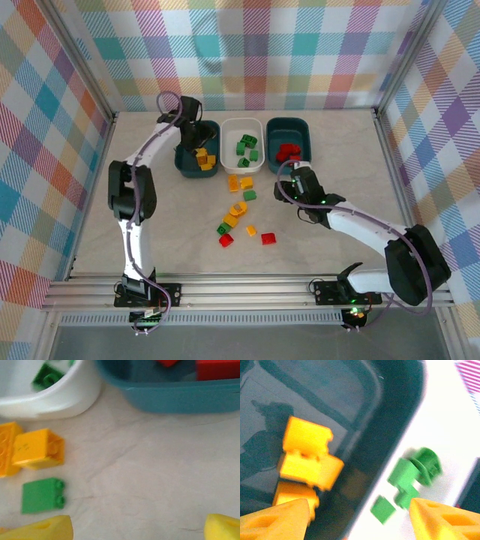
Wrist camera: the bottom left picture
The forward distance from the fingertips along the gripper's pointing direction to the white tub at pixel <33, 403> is 12 centimeters.
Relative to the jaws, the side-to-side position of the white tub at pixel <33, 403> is 10 centimeters to the left.
